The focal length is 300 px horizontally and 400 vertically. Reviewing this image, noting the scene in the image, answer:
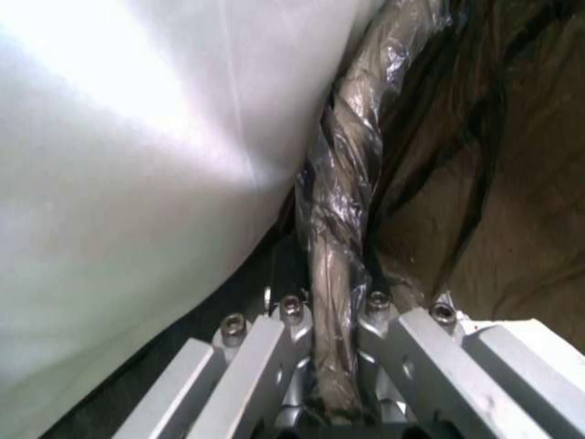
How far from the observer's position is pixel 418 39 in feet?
0.438

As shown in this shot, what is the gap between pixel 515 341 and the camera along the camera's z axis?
2.94 inches

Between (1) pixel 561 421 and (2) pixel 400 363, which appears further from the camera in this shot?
(2) pixel 400 363

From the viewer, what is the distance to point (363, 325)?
0.331 feet

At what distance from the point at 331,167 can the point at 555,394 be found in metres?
0.082

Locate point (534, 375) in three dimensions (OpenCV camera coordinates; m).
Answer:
(0.056, 0.026, 0.067)

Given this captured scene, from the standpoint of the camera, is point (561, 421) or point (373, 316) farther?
point (373, 316)

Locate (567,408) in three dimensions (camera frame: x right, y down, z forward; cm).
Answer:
(5.7, 2.9, 6.1)

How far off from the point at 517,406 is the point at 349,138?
8.3 centimetres

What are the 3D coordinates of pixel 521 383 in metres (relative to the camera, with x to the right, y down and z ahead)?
(0.053, 0.028, 0.067)

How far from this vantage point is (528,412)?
6.7 cm

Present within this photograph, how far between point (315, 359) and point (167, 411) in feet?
0.167

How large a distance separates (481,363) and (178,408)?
0.250ft

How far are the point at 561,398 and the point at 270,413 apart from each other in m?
0.067

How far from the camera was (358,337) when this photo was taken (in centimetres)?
10.5

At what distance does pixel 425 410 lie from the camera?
77mm

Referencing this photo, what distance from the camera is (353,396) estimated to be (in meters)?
0.101

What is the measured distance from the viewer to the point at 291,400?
0.098m

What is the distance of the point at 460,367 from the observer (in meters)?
0.069
